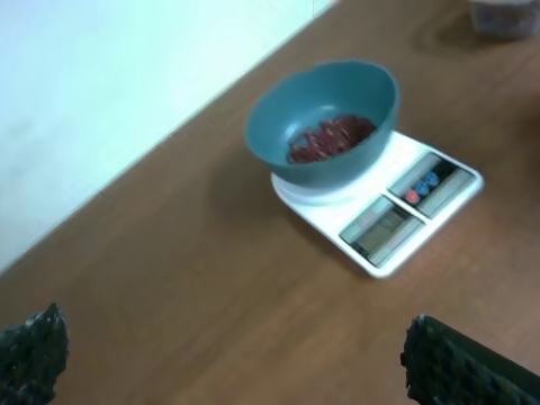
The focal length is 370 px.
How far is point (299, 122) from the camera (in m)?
0.480
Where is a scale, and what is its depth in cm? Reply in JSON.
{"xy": [380, 214], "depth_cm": 38.3}
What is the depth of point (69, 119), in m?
0.594
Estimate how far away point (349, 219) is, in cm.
39.4
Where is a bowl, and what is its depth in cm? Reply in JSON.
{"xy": [350, 86], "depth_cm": 44.1}
